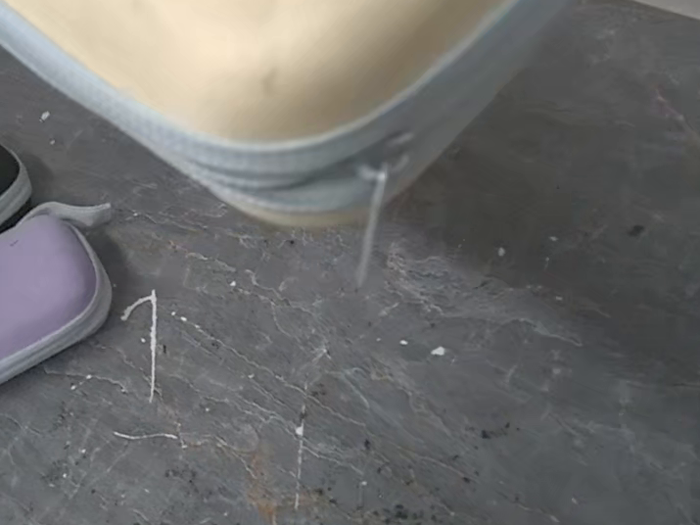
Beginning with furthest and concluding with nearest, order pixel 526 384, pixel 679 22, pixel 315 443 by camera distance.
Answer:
pixel 679 22 > pixel 526 384 > pixel 315 443

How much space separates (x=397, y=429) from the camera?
315 millimetres

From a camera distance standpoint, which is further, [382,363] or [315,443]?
[382,363]

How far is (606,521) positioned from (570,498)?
14 millimetres

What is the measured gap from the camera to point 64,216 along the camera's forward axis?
364mm

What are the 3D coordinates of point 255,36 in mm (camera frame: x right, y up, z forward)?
(-11, 23, 73)

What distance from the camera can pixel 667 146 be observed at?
0.433 meters

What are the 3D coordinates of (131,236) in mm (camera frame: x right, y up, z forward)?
(-135, 16, 388)

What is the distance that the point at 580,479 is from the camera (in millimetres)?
306

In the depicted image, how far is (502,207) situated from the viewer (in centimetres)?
40.4

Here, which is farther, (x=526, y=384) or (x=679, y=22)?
(x=679, y=22)

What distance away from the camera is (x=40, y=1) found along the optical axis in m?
0.088

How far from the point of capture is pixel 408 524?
288 millimetres

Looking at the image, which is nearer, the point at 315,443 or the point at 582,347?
the point at 315,443

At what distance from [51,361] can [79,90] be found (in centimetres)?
27.7

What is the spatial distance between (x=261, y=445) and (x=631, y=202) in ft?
0.765

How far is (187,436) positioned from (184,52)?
0.259m

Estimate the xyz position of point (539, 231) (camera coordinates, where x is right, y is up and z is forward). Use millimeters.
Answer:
(92, 14, 392)

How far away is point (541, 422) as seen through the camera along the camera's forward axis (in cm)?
32.2

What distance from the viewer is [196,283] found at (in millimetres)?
365

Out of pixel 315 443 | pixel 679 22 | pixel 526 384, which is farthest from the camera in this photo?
pixel 679 22

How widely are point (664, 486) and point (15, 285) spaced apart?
11.81 inches

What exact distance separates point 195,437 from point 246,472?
0.099ft
